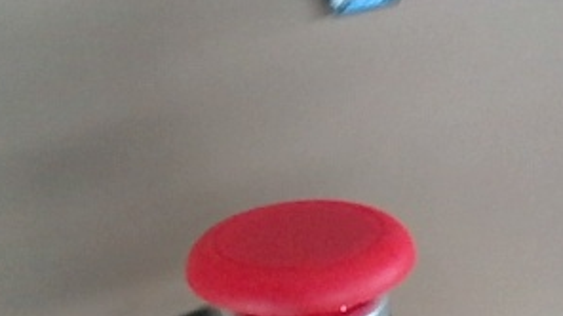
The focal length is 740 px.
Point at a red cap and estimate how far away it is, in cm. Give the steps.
Position in the image: (297, 265)
Opposite edges: (187, 267), (411, 267)
Size in the image = 411 - 187 = 224 px
Real size ~ 3.9 cm
Distance = focal length * real size / size in the image = 740 * 3.9 / 224 = 12.9 cm
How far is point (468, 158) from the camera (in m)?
0.405
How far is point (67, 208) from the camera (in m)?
0.387
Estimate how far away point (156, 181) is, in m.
0.387
